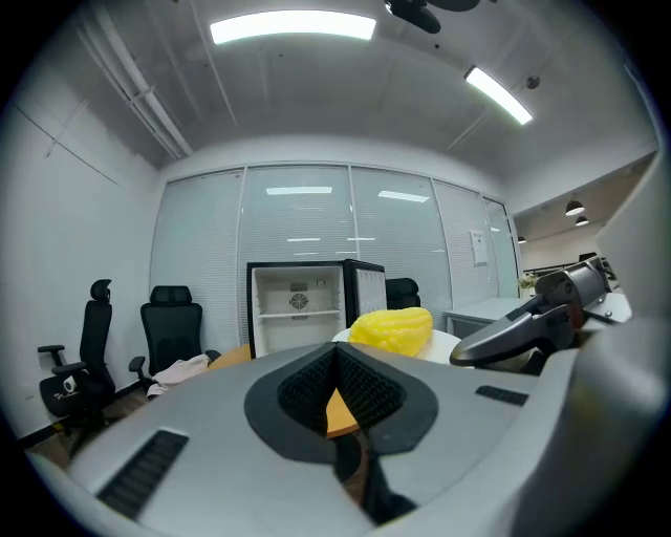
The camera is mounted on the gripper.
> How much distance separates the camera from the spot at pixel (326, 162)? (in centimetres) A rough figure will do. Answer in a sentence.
The spot at pixel (326, 162) appears at a camera distance of 146 cm.
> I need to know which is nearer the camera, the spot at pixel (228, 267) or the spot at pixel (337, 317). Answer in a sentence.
Looking at the spot at pixel (228, 267) and the spot at pixel (337, 317), the camera sits closer to the spot at pixel (337, 317).
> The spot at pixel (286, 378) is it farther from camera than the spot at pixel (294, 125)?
No
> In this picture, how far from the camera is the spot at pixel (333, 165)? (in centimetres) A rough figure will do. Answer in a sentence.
Measured from the camera, the spot at pixel (333, 165) is 147 cm away.
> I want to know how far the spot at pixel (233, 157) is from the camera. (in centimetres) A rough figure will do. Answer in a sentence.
The camera is separated from the spot at pixel (233, 157) by 132 cm.
